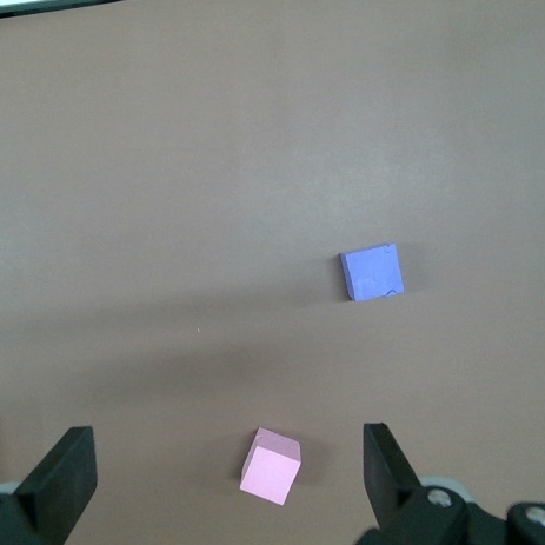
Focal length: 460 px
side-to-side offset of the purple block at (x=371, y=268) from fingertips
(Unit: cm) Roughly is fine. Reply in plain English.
The left/right displacement of the purple block at (x=371, y=268) relative to the tool tip is 15 cm to the right.
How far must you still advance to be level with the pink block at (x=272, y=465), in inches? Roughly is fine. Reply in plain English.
The approach depth from the fingertips to the pink block at (x=272, y=465) is about 15 in.
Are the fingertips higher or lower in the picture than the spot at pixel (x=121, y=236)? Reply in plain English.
The fingertips are lower in the picture.
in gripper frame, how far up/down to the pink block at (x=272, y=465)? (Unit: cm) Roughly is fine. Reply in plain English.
The up/down offset of the pink block at (x=272, y=465) from the tool axis, in gripper coordinates, is 24 cm down.
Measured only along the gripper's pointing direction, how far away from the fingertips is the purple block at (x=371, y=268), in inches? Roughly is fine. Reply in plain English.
Along where the gripper points, the separation between its tips and the purple block at (x=371, y=268) is 15 in.
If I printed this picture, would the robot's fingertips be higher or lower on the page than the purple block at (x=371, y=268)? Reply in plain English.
The robot's fingertips are lower in the picture.
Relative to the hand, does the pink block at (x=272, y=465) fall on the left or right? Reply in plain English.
From the hand's current position, the pink block at (x=272, y=465) is to the right.
